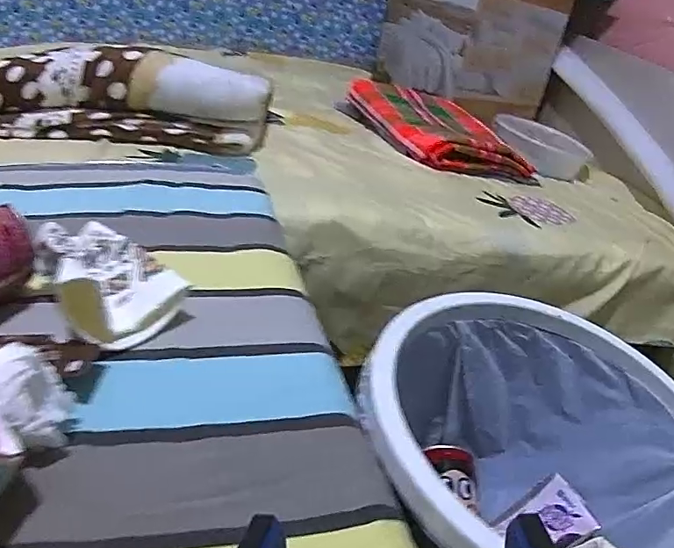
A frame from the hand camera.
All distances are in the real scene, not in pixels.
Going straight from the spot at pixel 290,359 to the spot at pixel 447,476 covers 17 cm.
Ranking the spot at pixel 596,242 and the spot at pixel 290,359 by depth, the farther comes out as the spot at pixel 596,242.
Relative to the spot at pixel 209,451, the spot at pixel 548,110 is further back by 114 cm.
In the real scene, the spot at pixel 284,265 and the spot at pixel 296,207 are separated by 28 cm, point to point.
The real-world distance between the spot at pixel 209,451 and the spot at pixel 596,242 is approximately 76 cm.
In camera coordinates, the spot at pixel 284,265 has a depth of 35 cm.
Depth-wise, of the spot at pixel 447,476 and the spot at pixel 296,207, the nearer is the spot at pixel 447,476.
